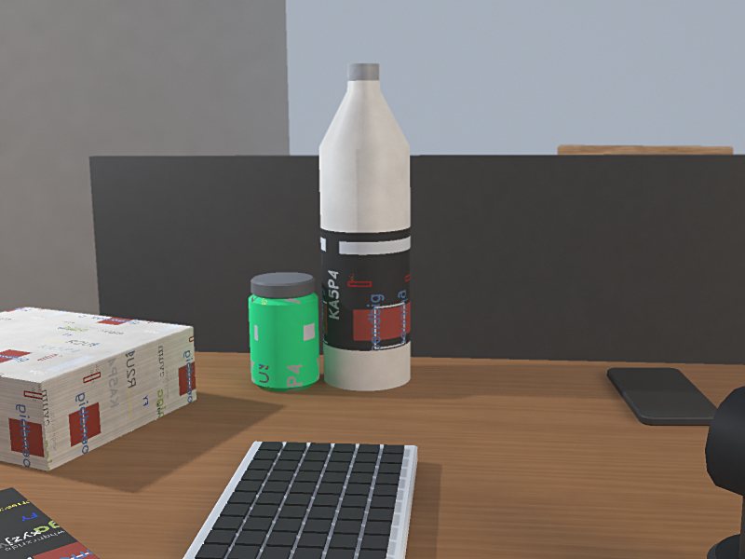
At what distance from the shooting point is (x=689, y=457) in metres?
0.73

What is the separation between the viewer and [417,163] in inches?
51.57

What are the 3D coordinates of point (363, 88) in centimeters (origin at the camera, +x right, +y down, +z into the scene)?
(-0.8, -17.9, 87.6)

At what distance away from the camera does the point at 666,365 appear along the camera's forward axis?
97.8 centimetres

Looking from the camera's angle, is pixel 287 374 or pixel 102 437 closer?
pixel 102 437

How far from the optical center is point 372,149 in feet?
2.82

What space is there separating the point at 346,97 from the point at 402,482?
39.3 centimetres

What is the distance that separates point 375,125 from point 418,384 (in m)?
0.26

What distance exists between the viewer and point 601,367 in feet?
3.19

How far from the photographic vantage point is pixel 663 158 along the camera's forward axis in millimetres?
1268

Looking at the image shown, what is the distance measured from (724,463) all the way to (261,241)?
953mm

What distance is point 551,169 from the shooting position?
4.228 ft

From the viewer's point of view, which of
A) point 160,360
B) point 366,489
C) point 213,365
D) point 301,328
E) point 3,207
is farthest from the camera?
point 3,207

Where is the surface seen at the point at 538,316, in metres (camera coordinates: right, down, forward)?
(0.238, 0.053, 1.330)

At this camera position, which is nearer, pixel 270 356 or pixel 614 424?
pixel 614 424

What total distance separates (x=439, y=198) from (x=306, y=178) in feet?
0.63

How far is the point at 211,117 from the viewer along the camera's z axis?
16.067ft
